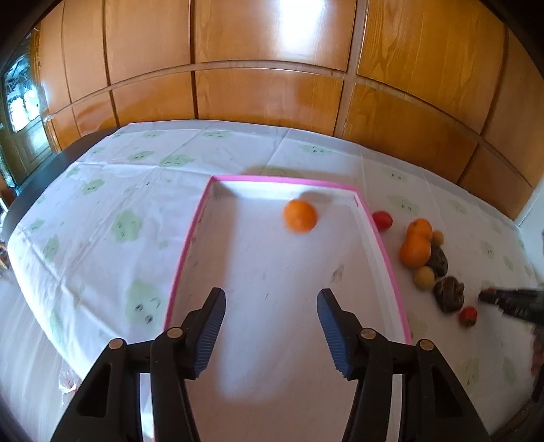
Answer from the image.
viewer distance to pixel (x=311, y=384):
129 millimeters
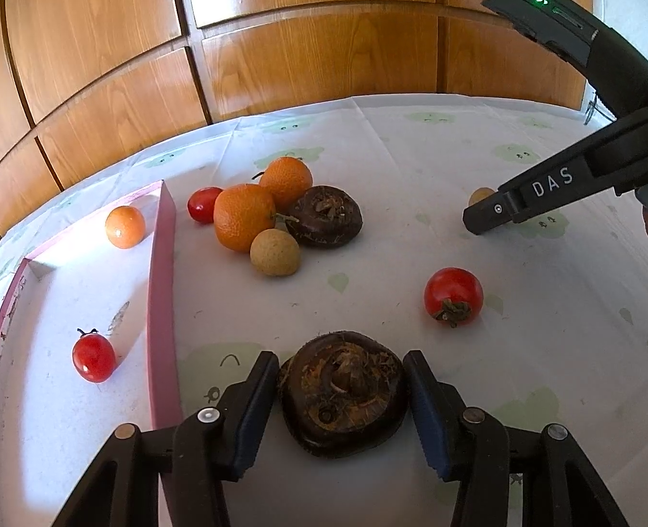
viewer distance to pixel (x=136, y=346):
133 millimeters
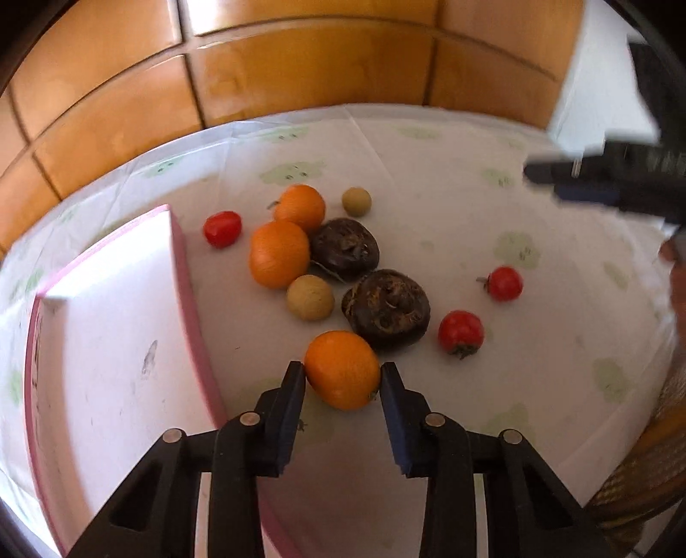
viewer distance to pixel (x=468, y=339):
127 millimeters
